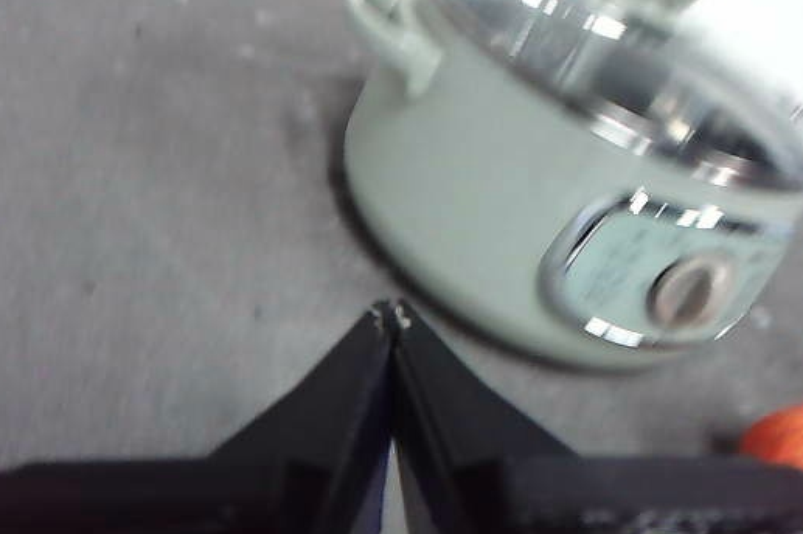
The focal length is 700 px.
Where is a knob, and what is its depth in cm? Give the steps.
Pixel: (691, 292)
Endpoints: (650, 291), (730, 291)
Size in pixels = 730 - 650 = 80 px
True size ≈ 3.7 cm
Depth = focal length · true size / size in pixels = 700 · 3.7 / 80 = 32.4 cm
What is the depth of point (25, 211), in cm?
33.4
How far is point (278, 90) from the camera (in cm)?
52.1
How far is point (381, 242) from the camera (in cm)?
38.4
